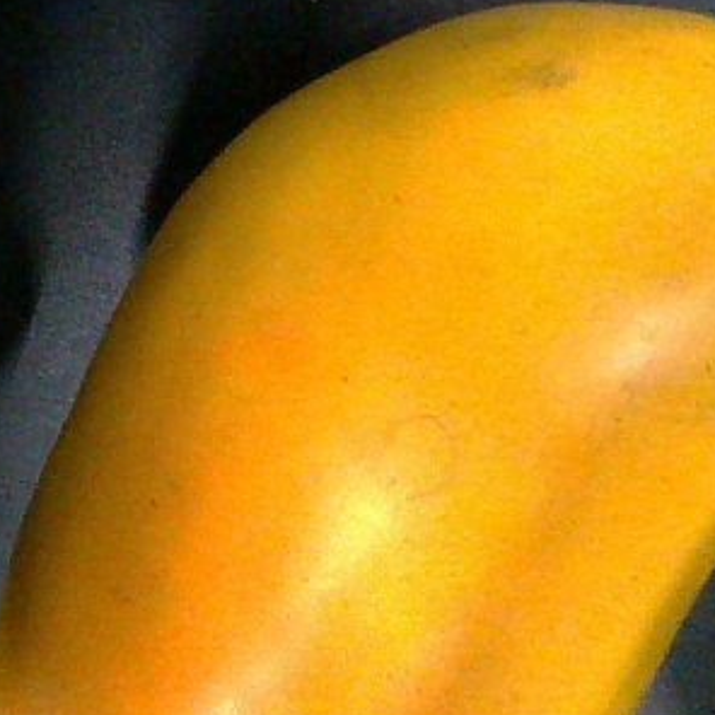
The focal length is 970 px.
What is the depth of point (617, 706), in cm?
7.9
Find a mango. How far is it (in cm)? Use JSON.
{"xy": [464, 438], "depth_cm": 6.8}
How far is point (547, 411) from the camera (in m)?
0.068
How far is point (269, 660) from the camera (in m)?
0.071
